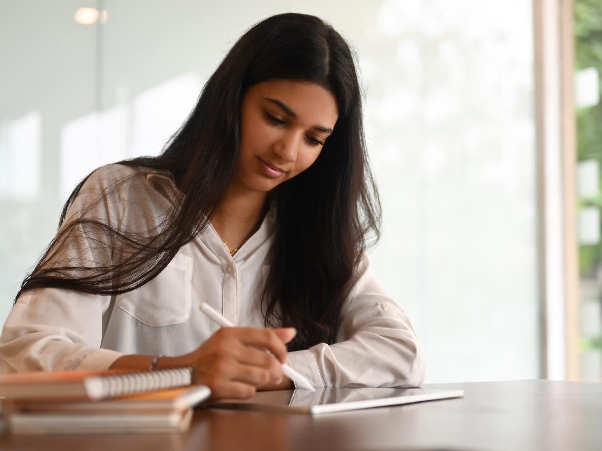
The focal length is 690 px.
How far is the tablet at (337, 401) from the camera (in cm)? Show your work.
Endpoints: (210, 406), (463, 394)
Physical size ≈ 35.8 cm
Apparent size = √((463 − 210)² + (406 − 394)²) = 253 px
Depth = focal length × physical size ÷ apparent size = 690 × 35.8 ÷ 253 = 97.6 cm
